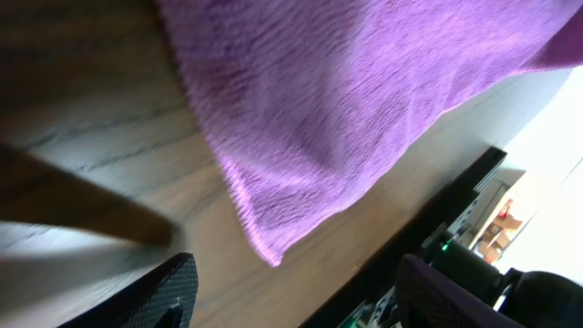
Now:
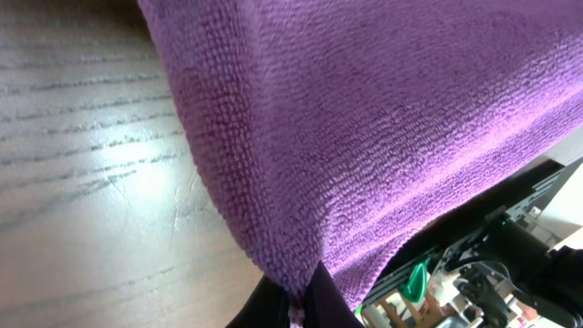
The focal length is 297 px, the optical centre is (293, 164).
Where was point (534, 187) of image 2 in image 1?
[475, 187]
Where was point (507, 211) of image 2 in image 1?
[450, 228]
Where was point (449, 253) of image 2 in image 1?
[381, 303]
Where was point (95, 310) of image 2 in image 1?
out of view
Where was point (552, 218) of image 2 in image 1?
[498, 167]
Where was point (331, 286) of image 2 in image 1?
on the gripper
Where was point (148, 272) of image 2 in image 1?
out of view
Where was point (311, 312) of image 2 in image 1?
on the gripper
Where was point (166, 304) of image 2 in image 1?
out of view
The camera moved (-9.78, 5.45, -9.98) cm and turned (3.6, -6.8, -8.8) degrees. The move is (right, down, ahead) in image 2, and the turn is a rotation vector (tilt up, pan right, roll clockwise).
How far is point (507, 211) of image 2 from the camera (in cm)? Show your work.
In image 1: (450, 228)
Lens distortion: small
Corrected for the turn = (450, 228) rotated by (-3.6, 6.8, 8.8) degrees = (487, 282)
Parallax in y = 282 - 211 = 71 px
Pixels from centre = 282 - 164 = 118 px
Depth = (focal length * move down - pixels from centre * move ahead) / parallax = (297 * 5.45 - 118 * (-9.98)) / 71 = (1618.65 - (-1177.64)) / 71 = 2796.29 / 71 = 39.4 cm
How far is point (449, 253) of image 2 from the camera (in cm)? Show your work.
In image 1: (381, 303)
Lens distortion: small
Corrected for the turn = (381, 303) rotated by (-3.6, 6.8, 8.8) degrees = (399, 348)
Parallax in y = 348 - 253 = 95 px
Pixels from centre = 348 - 164 = 184 px
Depth = (focal length * move down - pixels from centre * move ahead) / parallax = (297 * 5.45 - 184 * (-9.98)) / 95 = (1618.65 - (-1836.32)) / 95 = 3454.97 / 95 = 36.4 cm
